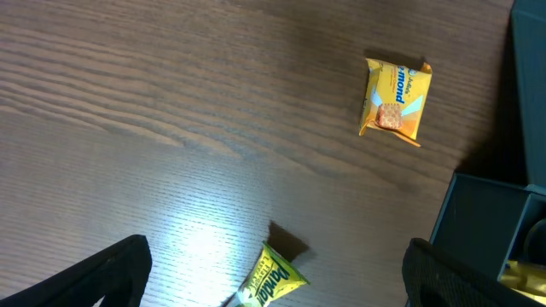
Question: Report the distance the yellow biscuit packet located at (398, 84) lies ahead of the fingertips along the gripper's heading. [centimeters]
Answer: Around 17.5cm.

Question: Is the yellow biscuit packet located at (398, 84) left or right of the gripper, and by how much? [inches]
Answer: 4.3in to the right.

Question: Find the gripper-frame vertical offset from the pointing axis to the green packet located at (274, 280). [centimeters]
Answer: 14.0cm down.

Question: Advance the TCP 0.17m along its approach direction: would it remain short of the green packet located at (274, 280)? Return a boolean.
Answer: False

